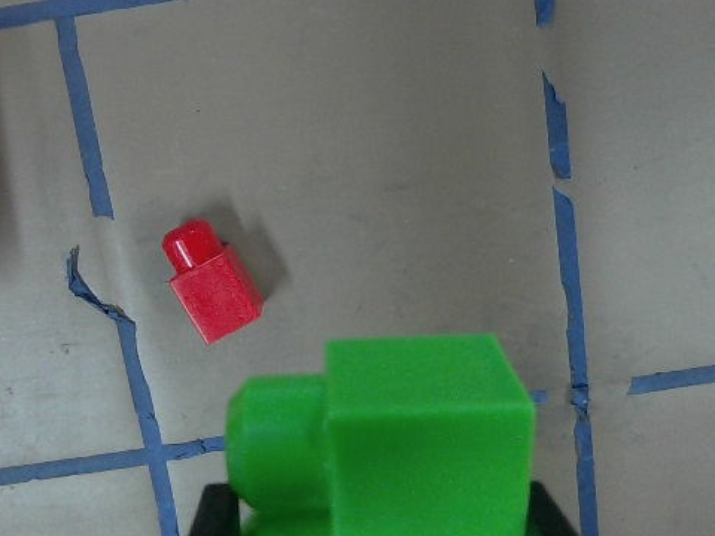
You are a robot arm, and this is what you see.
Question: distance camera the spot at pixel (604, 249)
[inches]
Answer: 14.7

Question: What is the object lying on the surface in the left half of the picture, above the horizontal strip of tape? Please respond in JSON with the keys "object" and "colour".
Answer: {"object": "block with a rounded peg", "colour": "red"}

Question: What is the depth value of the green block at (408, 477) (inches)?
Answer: 5.2

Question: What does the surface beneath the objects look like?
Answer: A greyish-brown surface marked with blue tape

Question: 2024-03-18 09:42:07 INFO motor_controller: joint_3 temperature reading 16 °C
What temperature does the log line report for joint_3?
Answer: The log line reports a temperature of 16 °C for joint_3.

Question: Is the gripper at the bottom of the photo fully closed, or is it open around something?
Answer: Open around an object

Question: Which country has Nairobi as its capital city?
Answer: Kenya

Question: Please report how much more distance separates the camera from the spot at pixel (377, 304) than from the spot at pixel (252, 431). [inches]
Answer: 9.3

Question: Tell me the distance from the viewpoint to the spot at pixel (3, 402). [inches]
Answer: 14.6

